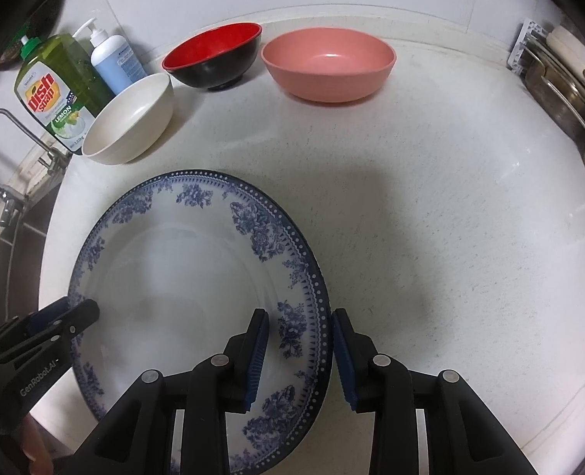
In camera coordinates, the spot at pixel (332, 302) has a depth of 5.7 in.
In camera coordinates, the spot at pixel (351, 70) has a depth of 8.1 in.
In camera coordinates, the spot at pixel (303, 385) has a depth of 4.1 in.
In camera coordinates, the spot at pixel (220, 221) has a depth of 5.8 in.
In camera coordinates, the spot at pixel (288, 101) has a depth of 8.4 in.
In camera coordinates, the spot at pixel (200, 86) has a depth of 8.4 in.
